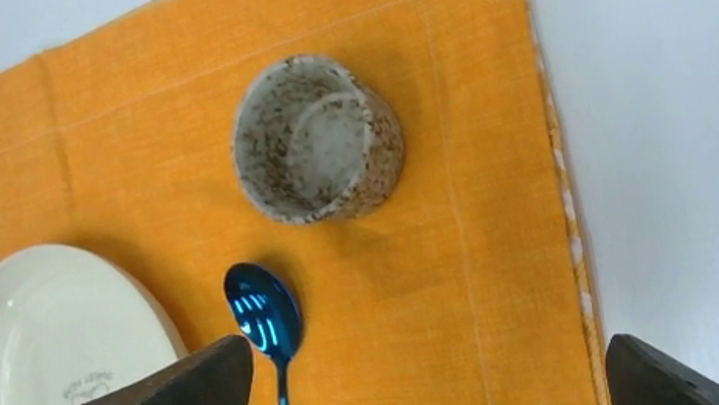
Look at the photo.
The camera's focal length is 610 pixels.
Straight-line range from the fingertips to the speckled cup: 17.3 centimeters.
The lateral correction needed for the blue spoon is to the left.
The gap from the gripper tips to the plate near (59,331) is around 31.6 centimeters.
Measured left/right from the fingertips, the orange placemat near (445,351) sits 0.5 centimeters to the right.
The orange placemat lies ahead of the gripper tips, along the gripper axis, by 6.6 centimeters.
